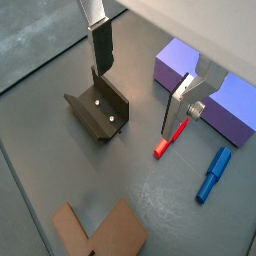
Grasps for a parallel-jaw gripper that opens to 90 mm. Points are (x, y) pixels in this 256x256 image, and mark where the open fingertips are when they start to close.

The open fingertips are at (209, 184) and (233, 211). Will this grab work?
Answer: No

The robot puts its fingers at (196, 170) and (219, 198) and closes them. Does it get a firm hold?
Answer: Yes

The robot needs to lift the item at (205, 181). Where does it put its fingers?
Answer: [[201, 165], [222, 186]]

